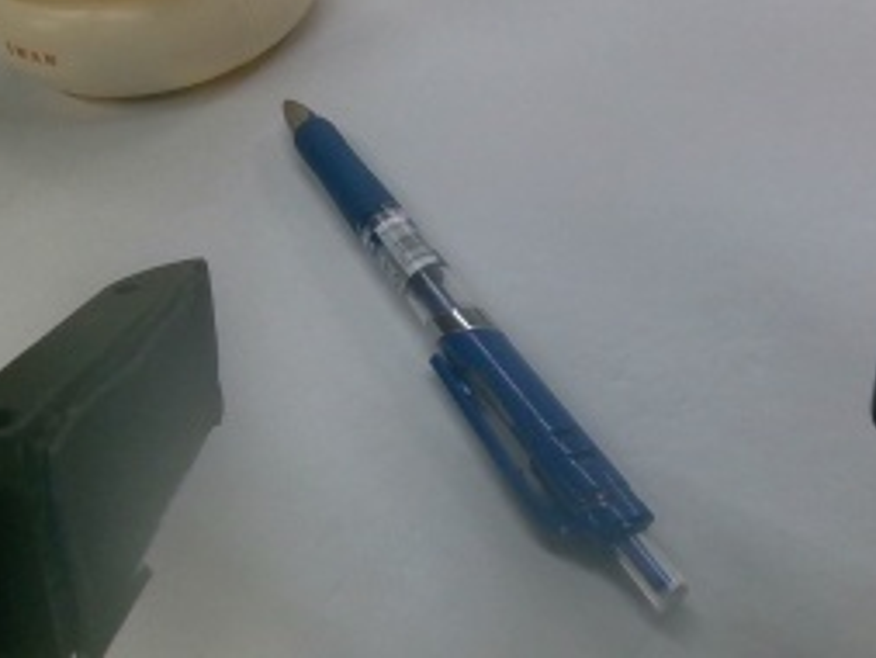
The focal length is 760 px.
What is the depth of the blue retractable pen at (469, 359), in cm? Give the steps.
Actual size ≈ 1.4 cm
Edges: (443, 381), (502, 333)
Size in pixels = √((502 - 443)² + (381 - 333)²) = 76 px
Distance = focal length × actual size / size in pixels = 760 × 1.4 / 76 = 14.0 cm
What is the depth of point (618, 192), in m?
0.178
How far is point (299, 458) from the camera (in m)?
0.139
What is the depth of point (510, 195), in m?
0.180
